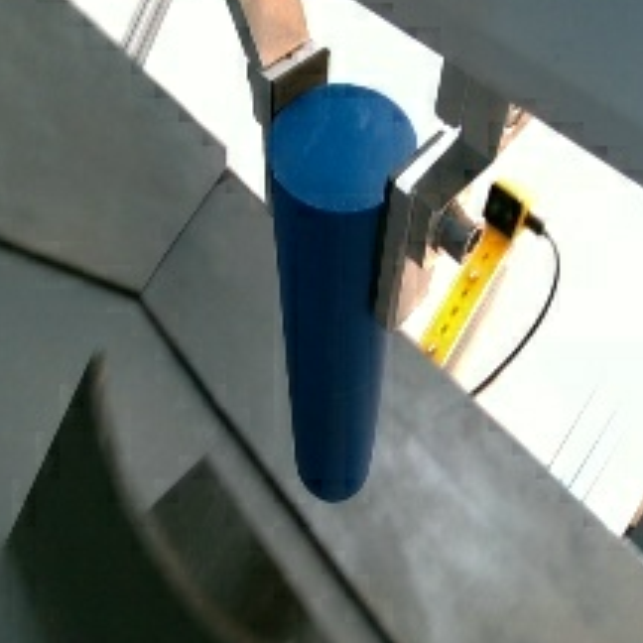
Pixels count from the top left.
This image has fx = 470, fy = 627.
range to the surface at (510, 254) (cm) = 58
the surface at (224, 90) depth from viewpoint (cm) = 84
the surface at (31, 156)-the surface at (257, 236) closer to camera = surface at (31, 156)
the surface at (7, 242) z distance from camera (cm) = 39
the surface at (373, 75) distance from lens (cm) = 73
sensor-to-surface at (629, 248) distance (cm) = 52
